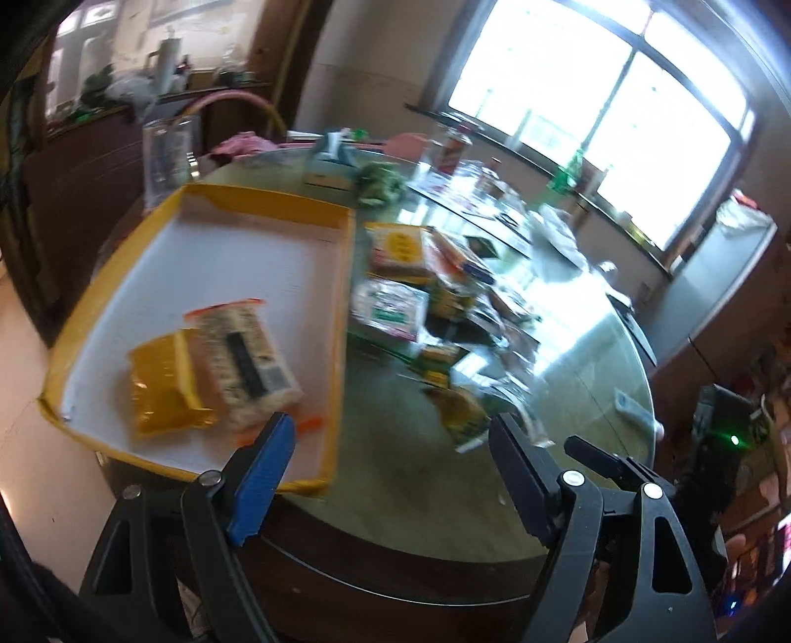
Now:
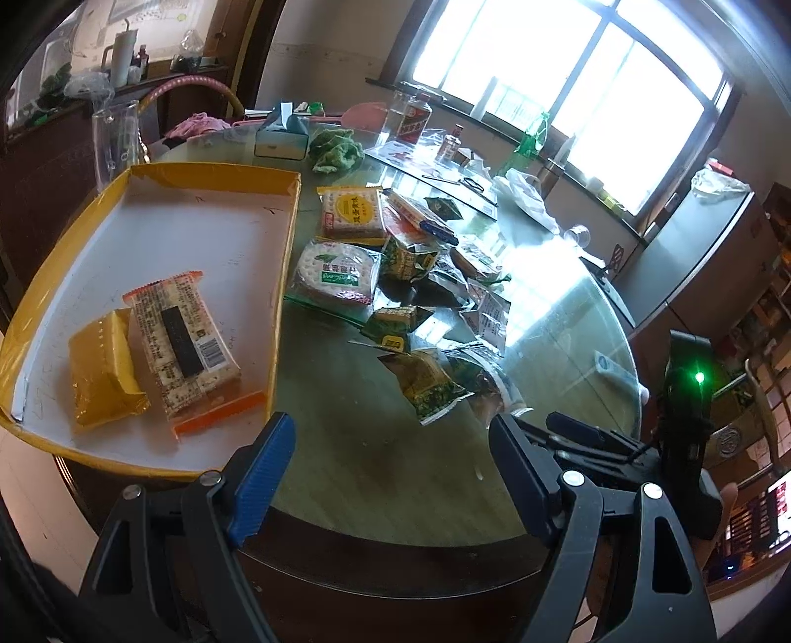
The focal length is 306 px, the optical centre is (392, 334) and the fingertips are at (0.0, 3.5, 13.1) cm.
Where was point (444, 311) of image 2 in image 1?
[480, 349]
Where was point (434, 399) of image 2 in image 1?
[469, 430]
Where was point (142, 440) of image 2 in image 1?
[201, 451]
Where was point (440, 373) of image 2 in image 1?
[475, 407]
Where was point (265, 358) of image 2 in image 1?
[326, 386]
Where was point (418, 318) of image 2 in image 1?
[460, 357]
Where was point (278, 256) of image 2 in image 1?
[332, 289]
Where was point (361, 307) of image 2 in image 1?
[408, 344]
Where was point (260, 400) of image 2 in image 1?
[318, 424]
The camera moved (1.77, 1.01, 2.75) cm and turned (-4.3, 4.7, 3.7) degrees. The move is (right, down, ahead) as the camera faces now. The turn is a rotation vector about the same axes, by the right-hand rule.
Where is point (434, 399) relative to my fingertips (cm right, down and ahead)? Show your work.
In image 1: (469, 430)
Lens distortion: too large to triangulate
Depth by eye ≈ 21.6 cm
Right of the camera ≈ 3.1 cm
Down from the camera ≈ 4.7 cm
From the fingertips = (right, down, depth) - fingertips = (3.1, 4.7, 21.6) - (0.0, 3.5, 13.1) = (3.1, 1.2, 8.5) cm
Between the fingers? no
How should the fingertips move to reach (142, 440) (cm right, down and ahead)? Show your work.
In image 1: (201, 451)
Lens distortion: too large to triangulate
Depth by eye ≈ 13.1 cm
Right of the camera ≈ -15.3 cm
Down from the camera ≈ 6.5 cm
From the fingertips = (right, down, depth) - fingertips = (-15.3, 6.5, 13.1) - (0.0, 3.5, 13.1) = (-15.3, 3.0, 0.0) cm
Between the fingers? no
